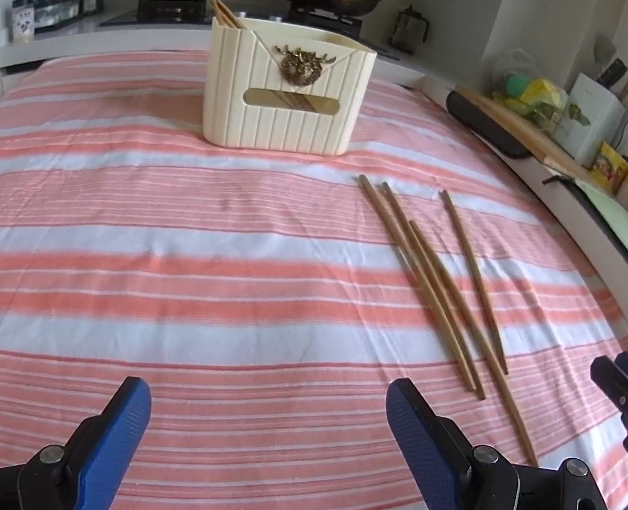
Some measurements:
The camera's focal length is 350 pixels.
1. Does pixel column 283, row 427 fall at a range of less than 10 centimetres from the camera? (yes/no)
No
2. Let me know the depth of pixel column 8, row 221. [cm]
About 19.4 centimetres.
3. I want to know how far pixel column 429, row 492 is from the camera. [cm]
Around 7.4 centimetres.
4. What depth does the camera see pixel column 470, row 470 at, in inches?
About 2.6 inches.
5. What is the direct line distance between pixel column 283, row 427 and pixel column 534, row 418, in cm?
18.5 centimetres or so.
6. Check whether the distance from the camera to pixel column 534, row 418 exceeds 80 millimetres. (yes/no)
Yes
